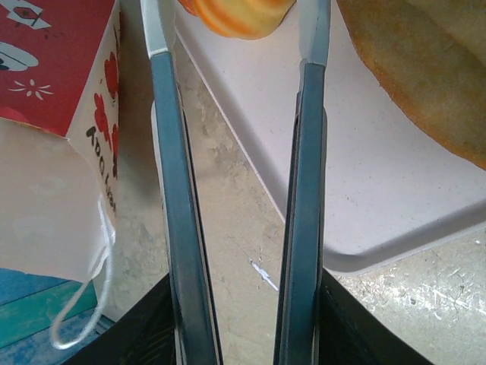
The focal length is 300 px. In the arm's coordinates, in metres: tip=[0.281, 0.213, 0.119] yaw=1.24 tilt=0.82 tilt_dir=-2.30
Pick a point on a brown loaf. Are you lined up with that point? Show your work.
Brown loaf: pixel (425, 76)
Where the gripper would land, going straight down: (383, 209)
Offset right in the picture ≈ 0.027 m
Offset up in the picture ≈ 0.066 m
Picture right, in the arm's axes = (cos(yaw), sin(yaw)) = (cos(1.24), sin(1.24)) = (0.325, 0.946)
Picture up, in the arm's axes = (-sin(yaw), cos(yaw)) = (-0.946, 0.325)
Move = offset right × picture right + offset up × picture up = 0.027 × (0.325, 0.946) + 0.066 × (-0.946, 0.325) = (-0.054, 0.047) m
New position = tip + move = (0.281, 0.213) + (-0.054, 0.047) = (0.227, 0.260) m
Distance to move = √((-0.054)² + 0.047²) = 0.072 m
Lined up (within 0.02 m)? 0.072 ≥ 0.02, so no
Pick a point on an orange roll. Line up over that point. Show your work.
Orange roll: pixel (231, 14)
Where the gripper would land, going straight down: (383, 209)
Offset right in the picture ≈ -0.055 m
Offset up in the picture ≈ 0.103 m
Picture right, in the arm's axes = (cos(yaw), sin(yaw)) = (cos(1.24), sin(1.24)) = (0.325, 0.946)
Picture up, in the arm's axes = (-sin(yaw), cos(yaw)) = (-0.946, 0.325)
Move = offset right × picture right + offset up × picture up = -0.055 × (0.325, 0.946) + 0.103 × (-0.946, 0.325) = (-0.115, -0.019) m
New position = tip + move = (0.281, 0.213) + (-0.115, -0.019) = (0.166, 0.194) m
Distance to move = √((-0.115)² + (-0.019)²) = 0.117 m
Lined up before the move (within 0.02 m)? 0.117 ≥ 0.02, so no
